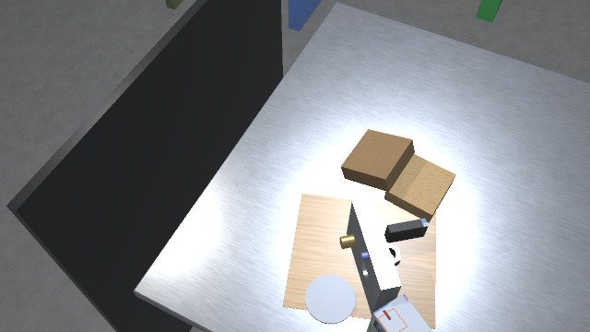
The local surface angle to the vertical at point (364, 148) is 71 deg.
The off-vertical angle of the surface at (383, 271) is 90 deg.
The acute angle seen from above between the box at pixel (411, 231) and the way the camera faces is 79 deg.
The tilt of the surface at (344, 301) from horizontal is 0 deg.
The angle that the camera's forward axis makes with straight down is 34 deg.
